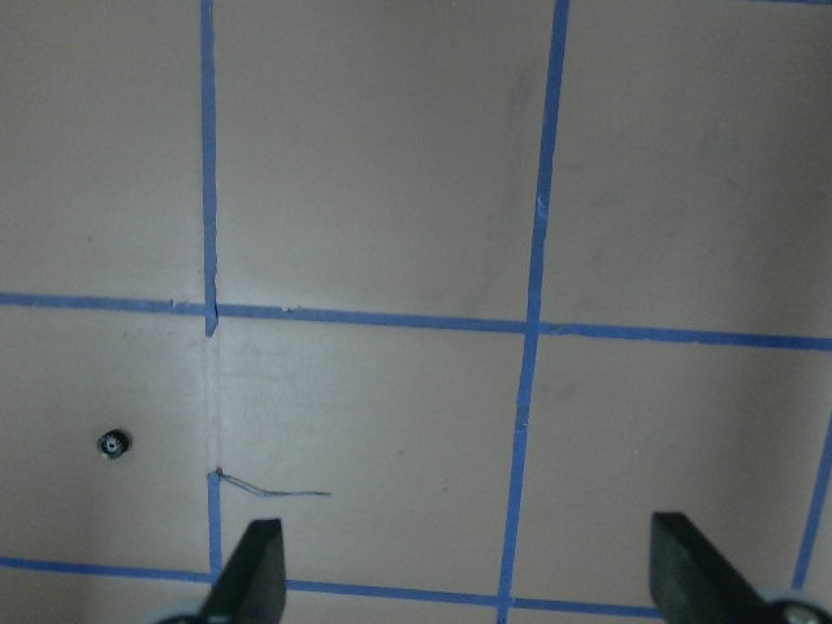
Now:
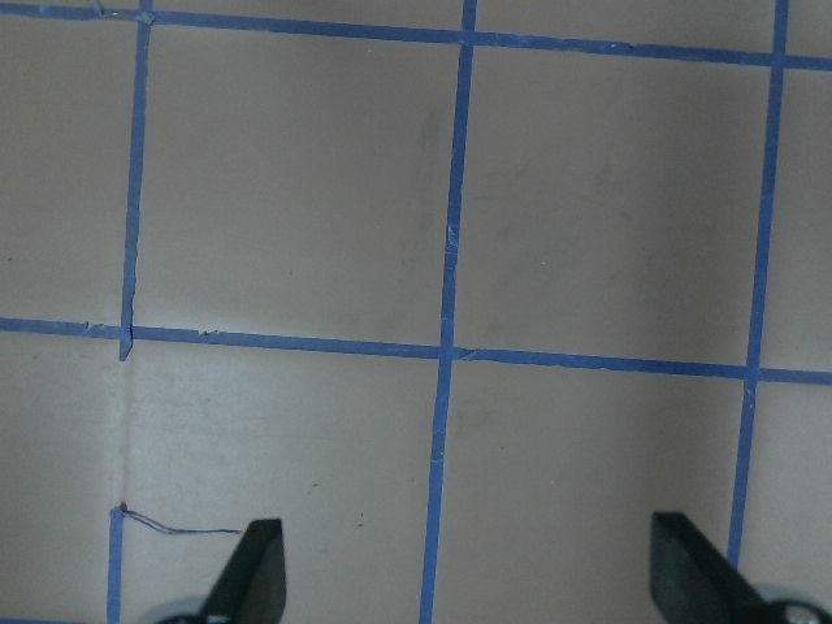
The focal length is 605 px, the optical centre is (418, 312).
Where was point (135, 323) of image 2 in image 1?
[219, 300]
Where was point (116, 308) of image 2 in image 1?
[199, 286]
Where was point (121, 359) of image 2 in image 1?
[207, 335]
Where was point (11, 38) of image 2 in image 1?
[66, 0]
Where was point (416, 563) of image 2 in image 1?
[499, 524]
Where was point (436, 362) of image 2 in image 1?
[521, 336]
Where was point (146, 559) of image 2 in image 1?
[243, 518]
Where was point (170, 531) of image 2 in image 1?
[265, 493]
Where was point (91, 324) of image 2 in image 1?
[176, 301]
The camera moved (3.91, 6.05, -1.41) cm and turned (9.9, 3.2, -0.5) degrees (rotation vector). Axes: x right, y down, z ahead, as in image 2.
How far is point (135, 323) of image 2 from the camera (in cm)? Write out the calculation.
In image 1: (219, 300)
Lens distortion: small
Without the rotation = (219, 300) rotated by (-9.9, -3.2, 0.5) degrees = (178, 404)
Disparity in y = 404 − 323 = 81 px
Pixels from centre = 404 − 312 = 92 px
Depth = (focal length × move down − pixels from centre × move ahead) / disparity = (605 × 6.05 − 92 × (-1.41)) / 81 = (3660.25 − (-129.72)) / 81 = 3789.97 / 81 = 46.8 cm
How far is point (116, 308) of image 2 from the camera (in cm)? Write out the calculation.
In image 1: (199, 286)
Lens distortion: small
Without the rotation = (199, 286) rotated by (-9.9, -3.2, 0.5) degrees = (158, 389)
Disparity in y = 389 − 308 = 81 px
Pixels from centre = 389 − 312 = 77 px
Depth = (focal length × move down − pixels from centre × move ahead) / disparity = (605 × 6.05 − 77 × (-1.41)) / 81 = (3660.25 − (-108.57)) / 81 = 3768.82 / 81 = 46.5 cm
